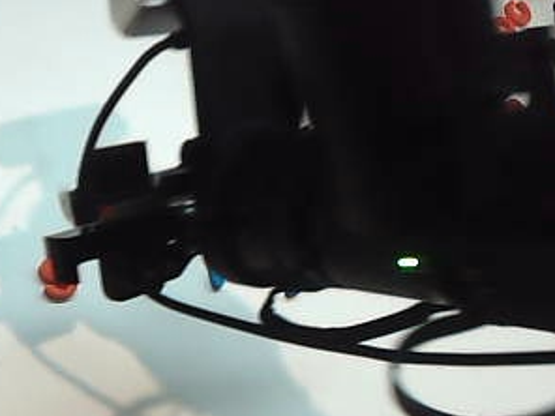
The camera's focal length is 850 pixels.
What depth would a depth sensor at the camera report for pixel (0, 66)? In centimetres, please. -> Pixel (0, 66) sits about 51.3 centimeters away.
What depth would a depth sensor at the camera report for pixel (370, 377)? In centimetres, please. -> Pixel (370, 377) sits about 53.7 centimeters away.
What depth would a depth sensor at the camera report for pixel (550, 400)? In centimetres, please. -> Pixel (550, 400) sits about 59.4 centimeters away.
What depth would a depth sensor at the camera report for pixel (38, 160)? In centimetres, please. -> Pixel (38, 160) sits about 49.8 centimeters away.
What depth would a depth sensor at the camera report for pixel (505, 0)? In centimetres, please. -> Pixel (505, 0) sits about 75.7 centimeters away.
